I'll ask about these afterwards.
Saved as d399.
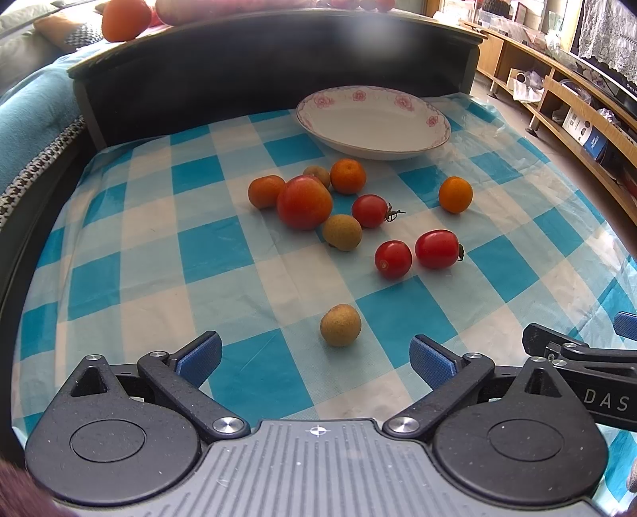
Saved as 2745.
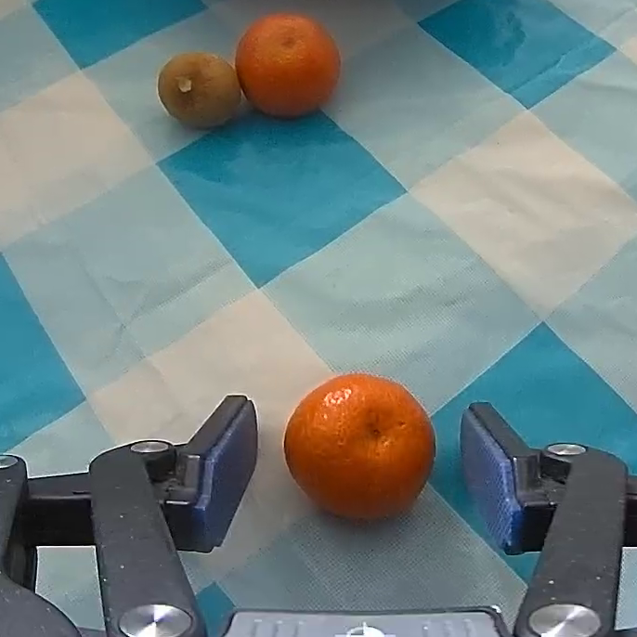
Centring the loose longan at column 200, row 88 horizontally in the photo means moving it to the right.
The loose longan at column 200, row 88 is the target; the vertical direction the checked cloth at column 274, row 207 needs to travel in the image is up.
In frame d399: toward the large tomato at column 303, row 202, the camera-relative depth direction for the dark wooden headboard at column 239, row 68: closer
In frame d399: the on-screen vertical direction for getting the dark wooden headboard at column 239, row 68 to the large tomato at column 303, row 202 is down
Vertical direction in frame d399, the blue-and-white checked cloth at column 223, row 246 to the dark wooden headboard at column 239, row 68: up.
